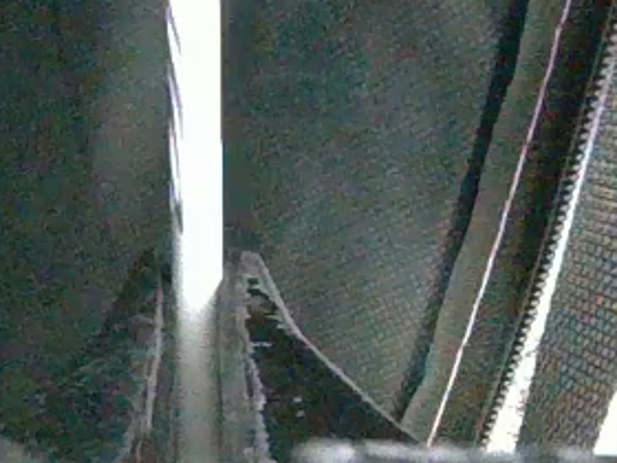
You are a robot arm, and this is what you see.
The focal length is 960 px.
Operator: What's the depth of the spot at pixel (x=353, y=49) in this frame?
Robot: 20.3 cm
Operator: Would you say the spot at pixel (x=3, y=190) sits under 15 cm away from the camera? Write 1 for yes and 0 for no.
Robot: 0
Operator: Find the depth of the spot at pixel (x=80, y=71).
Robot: 19.8 cm
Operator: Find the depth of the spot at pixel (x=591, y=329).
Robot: 18.4 cm
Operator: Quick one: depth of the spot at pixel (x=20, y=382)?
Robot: 21.7 cm
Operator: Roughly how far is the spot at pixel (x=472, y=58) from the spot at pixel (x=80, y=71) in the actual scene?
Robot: 8.3 cm
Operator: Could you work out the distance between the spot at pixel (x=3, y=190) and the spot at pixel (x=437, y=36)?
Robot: 9.9 cm
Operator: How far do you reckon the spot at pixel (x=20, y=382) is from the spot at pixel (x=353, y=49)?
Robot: 10.6 cm
